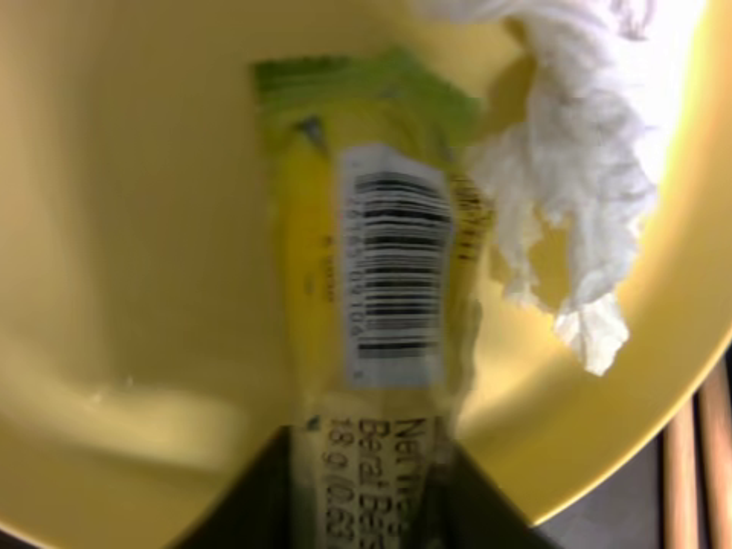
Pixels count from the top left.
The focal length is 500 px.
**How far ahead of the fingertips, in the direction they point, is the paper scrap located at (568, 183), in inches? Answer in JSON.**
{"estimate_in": 0.5}

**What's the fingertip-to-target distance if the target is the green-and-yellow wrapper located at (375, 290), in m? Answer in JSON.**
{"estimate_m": 0.042}

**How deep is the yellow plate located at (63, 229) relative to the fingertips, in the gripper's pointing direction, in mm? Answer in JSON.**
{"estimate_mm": 21}

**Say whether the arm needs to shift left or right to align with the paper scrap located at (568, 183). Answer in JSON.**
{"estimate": "right"}

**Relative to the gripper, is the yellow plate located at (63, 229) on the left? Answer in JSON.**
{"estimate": true}

